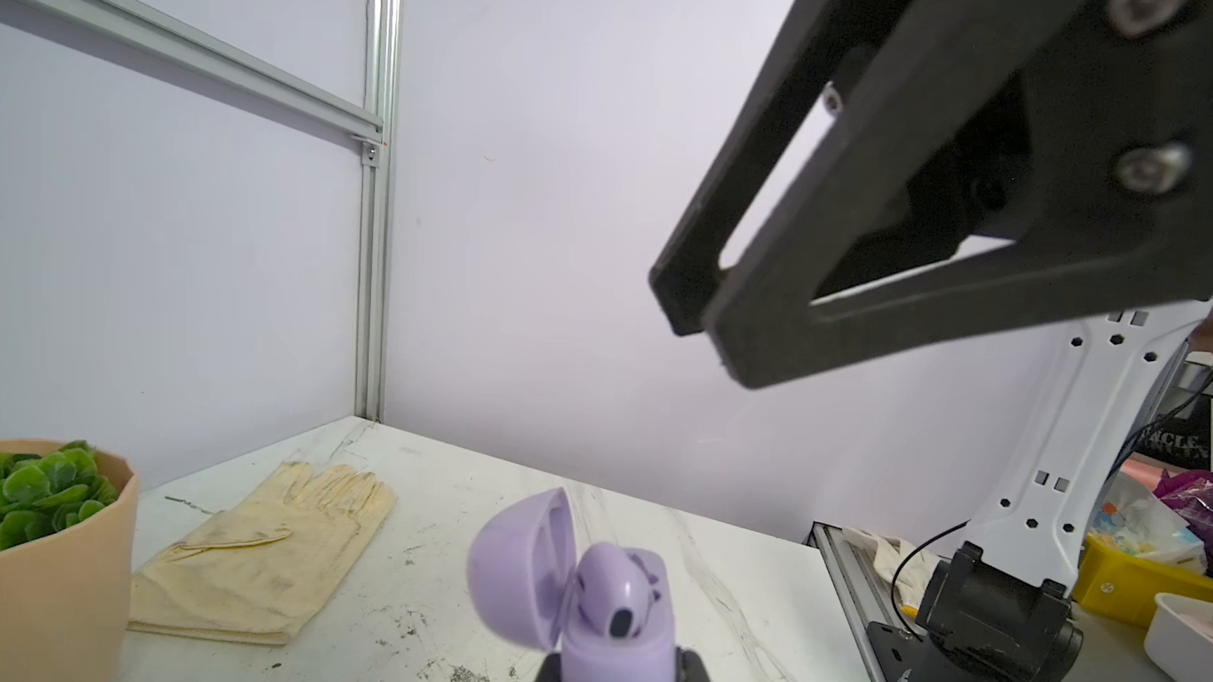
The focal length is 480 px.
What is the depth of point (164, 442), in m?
0.50
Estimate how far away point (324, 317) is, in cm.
66.8
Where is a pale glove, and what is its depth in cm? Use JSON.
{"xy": [240, 583], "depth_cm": 37.4}
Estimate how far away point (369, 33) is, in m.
0.62
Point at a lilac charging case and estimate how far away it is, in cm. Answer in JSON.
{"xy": [521, 556], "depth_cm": 8.4}
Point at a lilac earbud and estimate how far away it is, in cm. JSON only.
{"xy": [615, 591], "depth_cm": 8.2}
